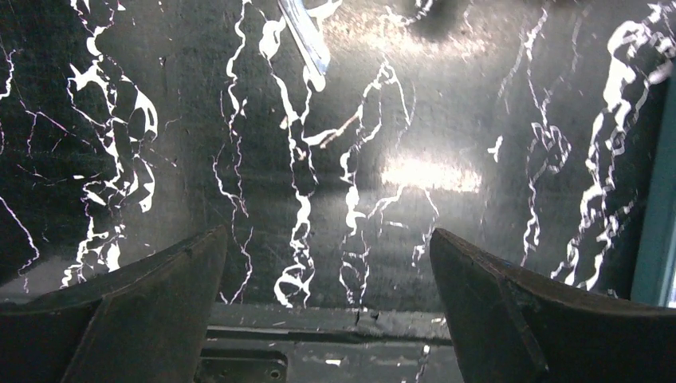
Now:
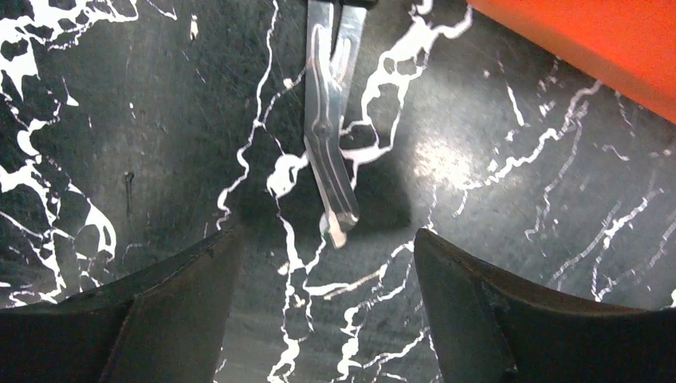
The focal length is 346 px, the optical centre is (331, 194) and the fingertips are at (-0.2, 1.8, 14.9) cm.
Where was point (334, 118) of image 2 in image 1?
out of view
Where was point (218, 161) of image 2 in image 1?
[222, 36]
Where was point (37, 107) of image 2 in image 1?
[98, 16]
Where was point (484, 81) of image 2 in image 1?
out of view
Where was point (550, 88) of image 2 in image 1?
out of view
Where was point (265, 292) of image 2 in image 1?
[273, 148]
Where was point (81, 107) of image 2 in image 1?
[127, 10]
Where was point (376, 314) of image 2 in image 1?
[365, 157]
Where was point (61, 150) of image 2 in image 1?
[116, 47]
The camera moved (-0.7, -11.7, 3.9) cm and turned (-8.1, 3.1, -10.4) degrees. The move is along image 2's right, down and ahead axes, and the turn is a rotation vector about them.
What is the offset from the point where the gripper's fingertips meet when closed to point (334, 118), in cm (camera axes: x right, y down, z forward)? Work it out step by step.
Same point in image 1: out of view, so can't triangulate
Depth ~ 13.5 cm
Right of the camera = (x - centre x) * depth / focal length = (334 - 331) * 13.5 / 346 = 0.1 cm
Down from the camera = (y - centre y) * depth / focal length = (118 - 194) * 13.5 / 346 = -3.0 cm
From the fingertips = (right, down, depth) - fingertips = (0.1, -3.0, 13.5) - (-0.2, 1.8, 14.9) = (0.3, -4.8, -1.4) cm
Would closing now pinch that exact spot? no
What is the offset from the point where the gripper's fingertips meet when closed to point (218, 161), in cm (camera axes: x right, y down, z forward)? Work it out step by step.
Same point in image 1: (222, 36)
Lens distortion: small
Without the rotation = (222, 36) rotated by (8.1, -3.1, 10.4) degrees = (229, -52)
Shift in y = -52 - 161 = -213 px
Pixels from centre = -52 - 194 = -246 px
Depth = (focal length * move down - pixels from centre * move ahead) / shift = (346 * (-11.7) - (-246) * 3.9) / (-213) = (-4048.2 - (-959.4)) / (-213) = -3088.8 / (-213) = 14.5 cm
Right of the camera = (x - centre x) * depth / focal length = (218 - 331) * 14.5 / 346 = -4.7 cm
Down from the camera = (y - centre y) * depth / focal length = (161 - 194) * 14.5 / 346 = -1.4 cm
From the fingertips = (right, down, depth) - fingertips = (-4.7, -1.4, 14.5) - (-0.2, 1.8, 14.9) = (-4.5, -3.2, -0.4) cm
Would closing now pinch that exact spot? no
